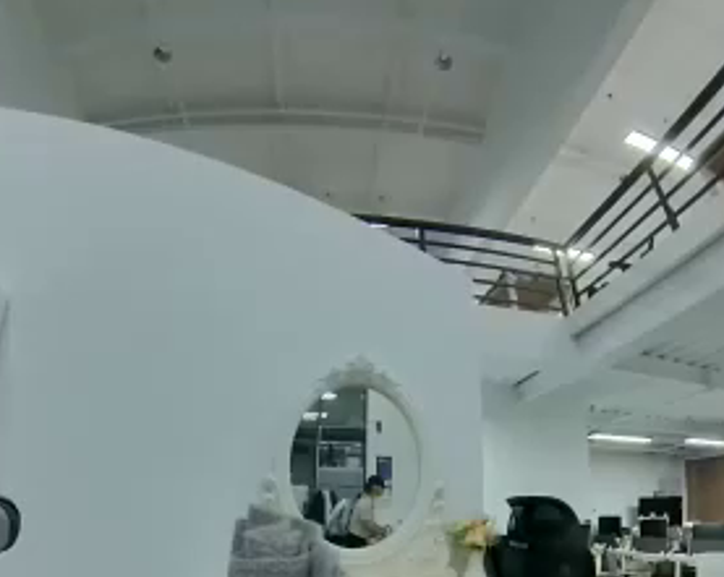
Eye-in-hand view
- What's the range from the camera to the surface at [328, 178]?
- I'd say 6.098 m.
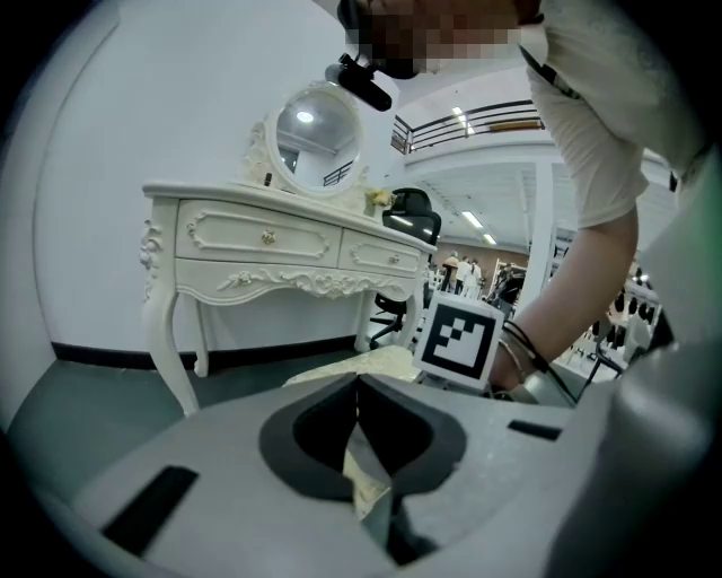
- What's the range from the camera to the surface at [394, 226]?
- I'd say 1.083 m.
